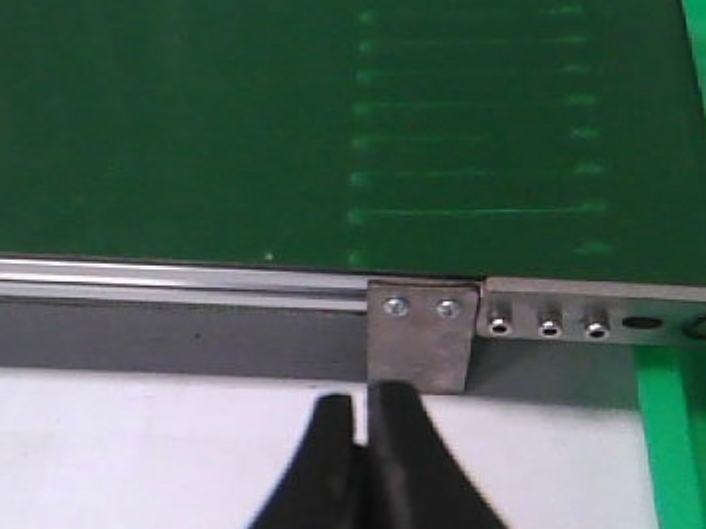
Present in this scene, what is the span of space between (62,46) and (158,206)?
0.258 feet

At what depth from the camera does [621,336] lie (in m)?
0.298

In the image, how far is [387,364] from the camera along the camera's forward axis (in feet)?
1.074

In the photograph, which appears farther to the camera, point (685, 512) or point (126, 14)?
point (126, 14)

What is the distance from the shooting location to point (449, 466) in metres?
0.095

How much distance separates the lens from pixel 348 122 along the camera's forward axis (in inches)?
12.66

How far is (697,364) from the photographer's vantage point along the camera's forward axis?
1.139 feet

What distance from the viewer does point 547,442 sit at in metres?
0.336

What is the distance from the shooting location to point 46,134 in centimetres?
31.6

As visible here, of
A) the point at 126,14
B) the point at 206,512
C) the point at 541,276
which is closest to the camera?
the point at 541,276

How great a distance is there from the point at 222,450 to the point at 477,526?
0.259 m

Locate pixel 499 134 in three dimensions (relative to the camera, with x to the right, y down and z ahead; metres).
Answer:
(0.048, -0.043, 0.320)

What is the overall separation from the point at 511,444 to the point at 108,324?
0.139 m

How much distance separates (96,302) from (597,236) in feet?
0.505

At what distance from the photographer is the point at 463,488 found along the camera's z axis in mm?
90

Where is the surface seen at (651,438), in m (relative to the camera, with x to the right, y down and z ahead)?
(0.091, 0.053, 0.307)

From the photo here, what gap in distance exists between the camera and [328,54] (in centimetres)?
33.8

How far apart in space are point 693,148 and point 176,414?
193mm

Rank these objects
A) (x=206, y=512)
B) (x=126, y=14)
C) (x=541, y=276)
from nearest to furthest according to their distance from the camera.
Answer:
(x=541, y=276)
(x=206, y=512)
(x=126, y=14)

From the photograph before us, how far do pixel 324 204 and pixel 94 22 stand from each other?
0.113 m

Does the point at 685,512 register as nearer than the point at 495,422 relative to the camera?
Yes

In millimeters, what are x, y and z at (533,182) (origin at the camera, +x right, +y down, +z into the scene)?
(57, -26, 309)
